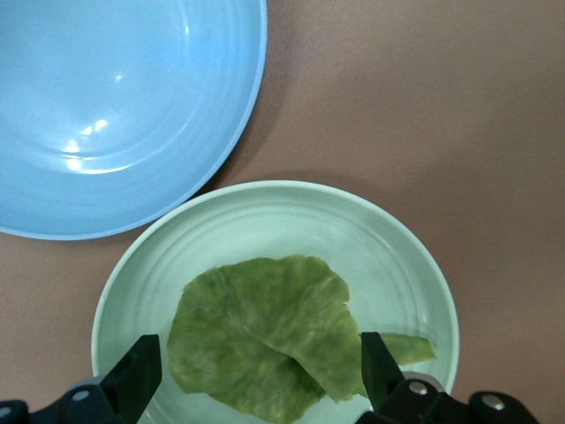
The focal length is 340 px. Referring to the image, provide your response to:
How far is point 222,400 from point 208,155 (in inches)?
5.48

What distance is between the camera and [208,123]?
16.5 centimetres

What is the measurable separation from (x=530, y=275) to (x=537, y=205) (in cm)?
4.1

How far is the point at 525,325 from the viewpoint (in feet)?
0.668

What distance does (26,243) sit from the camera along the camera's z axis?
0.188 m

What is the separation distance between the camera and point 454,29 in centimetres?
17.5

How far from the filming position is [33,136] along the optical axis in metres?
0.168

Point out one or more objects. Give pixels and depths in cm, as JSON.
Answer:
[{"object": "green plate", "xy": [265, 212], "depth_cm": 17.9}, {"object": "lettuce", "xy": [265, 340], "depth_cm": 18.4}]

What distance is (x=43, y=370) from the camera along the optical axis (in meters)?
0.204

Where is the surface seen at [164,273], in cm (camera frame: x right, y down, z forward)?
(-6.5, 3.3, 18.6)

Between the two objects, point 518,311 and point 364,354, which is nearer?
point 364,354

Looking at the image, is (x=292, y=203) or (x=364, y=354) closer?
(x=364, y=354)

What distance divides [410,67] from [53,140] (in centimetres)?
18.6

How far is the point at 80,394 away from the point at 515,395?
0.239 m

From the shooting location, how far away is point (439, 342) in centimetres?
18.3

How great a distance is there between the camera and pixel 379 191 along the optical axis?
0.189 metres

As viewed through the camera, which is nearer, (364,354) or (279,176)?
(364,354)

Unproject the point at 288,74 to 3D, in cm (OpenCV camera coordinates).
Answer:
(0.2, -7.1, 17.5)
